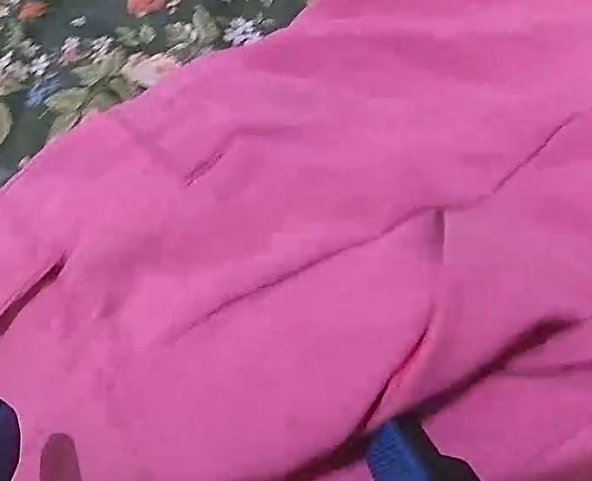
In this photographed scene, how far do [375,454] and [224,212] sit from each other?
83mm

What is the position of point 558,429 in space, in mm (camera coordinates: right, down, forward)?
(62, 41, 105)

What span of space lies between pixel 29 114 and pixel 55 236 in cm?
16.9

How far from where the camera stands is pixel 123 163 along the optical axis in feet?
0.561

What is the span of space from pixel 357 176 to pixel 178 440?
0.306 ft

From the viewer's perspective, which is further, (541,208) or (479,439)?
(541,208)

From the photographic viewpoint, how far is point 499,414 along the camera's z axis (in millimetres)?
111

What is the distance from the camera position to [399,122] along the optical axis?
185 millimetres

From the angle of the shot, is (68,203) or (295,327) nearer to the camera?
(295,327)

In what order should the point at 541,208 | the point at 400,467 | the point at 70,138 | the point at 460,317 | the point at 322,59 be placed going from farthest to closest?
the point at 322,59 > the point at 70,138 > the point at 541,208 > the point at 460,317 > the point at 400,467

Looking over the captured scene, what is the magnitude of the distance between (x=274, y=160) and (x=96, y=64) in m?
0.190

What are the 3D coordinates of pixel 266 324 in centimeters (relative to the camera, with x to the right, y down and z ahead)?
(-0.7, 2.1, 12.8)

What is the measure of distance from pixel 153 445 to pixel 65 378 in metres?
0.037

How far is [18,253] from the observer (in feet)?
0.507

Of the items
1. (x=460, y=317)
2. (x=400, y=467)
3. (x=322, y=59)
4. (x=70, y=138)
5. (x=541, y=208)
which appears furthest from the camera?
(x=322, y=59)

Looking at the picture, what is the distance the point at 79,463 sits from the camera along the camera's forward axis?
0.114 metres

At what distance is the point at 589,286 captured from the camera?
0.421 ft

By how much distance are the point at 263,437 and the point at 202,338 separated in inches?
1.23

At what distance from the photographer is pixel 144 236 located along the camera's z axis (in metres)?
0.151

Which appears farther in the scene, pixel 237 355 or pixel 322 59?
pixel 322 59

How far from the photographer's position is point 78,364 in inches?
5.20

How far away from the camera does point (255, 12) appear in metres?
0.298

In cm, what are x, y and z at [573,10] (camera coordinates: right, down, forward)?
(14.1, -11.1, 21.6)
